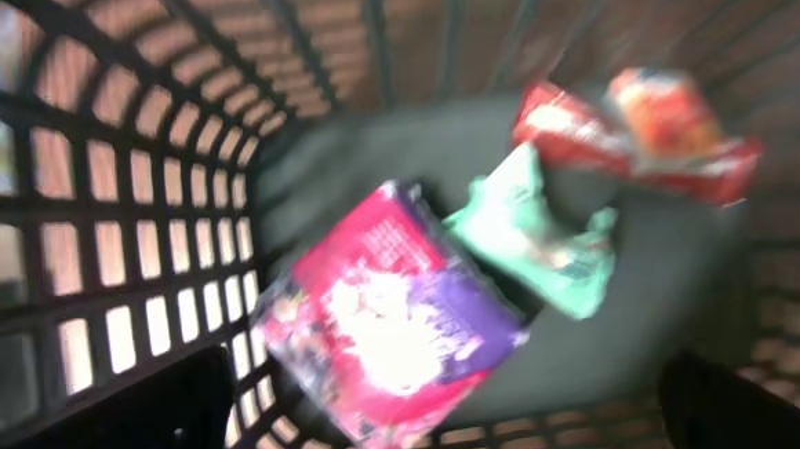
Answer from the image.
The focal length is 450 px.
lateral correction for the basket at (126, 243): 13.7 centimetres to the left.
the basket at (126, 243) distance along gripper axis: 9.5 centimetres.
